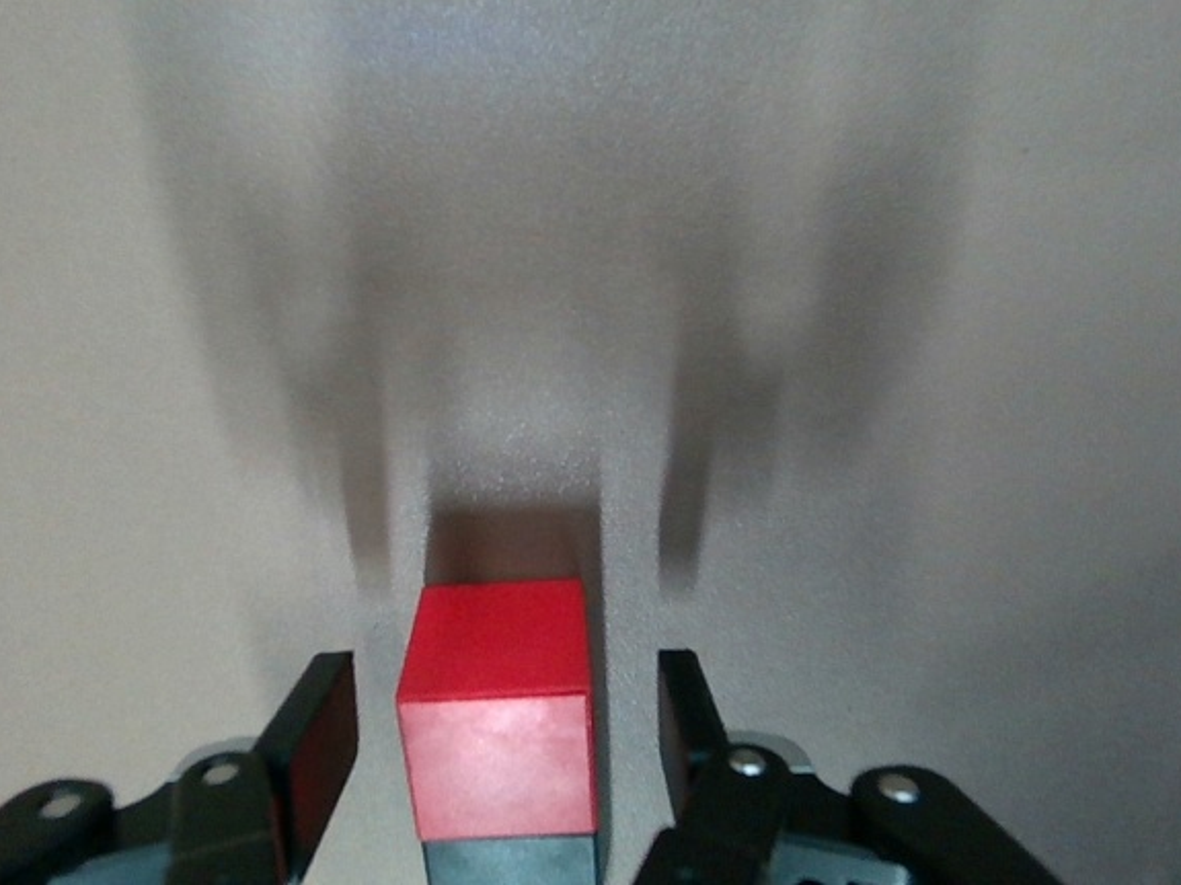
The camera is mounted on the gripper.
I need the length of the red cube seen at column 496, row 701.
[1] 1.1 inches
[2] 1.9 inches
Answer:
[2] 1.9 inches
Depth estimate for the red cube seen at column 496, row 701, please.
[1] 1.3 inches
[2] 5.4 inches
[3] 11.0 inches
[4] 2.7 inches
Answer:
[2] 5.4 inches
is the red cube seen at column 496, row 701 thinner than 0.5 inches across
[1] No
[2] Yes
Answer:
[1] No
